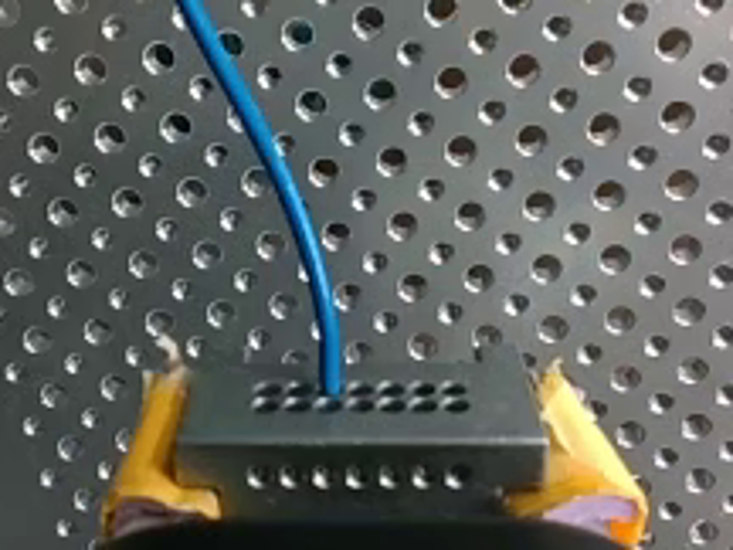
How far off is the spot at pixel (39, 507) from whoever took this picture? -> 13.7 inches.
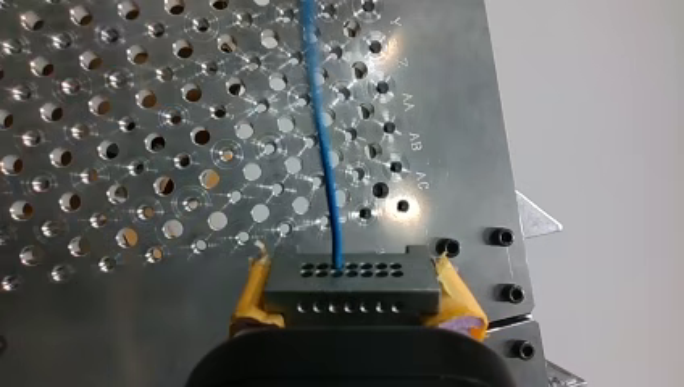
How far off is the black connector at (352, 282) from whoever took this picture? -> 4.8 inches.
